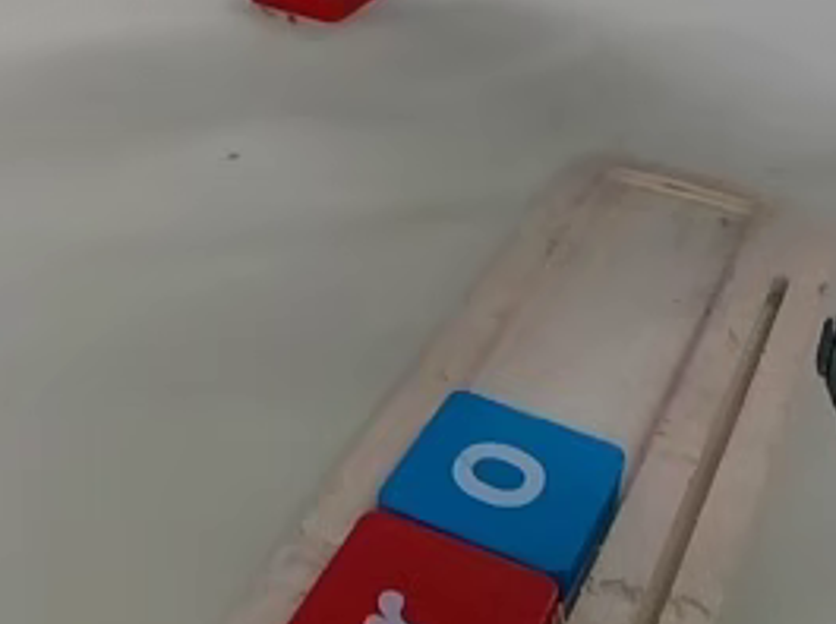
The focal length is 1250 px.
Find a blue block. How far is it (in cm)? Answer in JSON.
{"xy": [503, 480], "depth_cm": 18.5}
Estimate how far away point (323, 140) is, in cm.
30.3
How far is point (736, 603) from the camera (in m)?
0.193
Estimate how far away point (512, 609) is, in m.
0.167
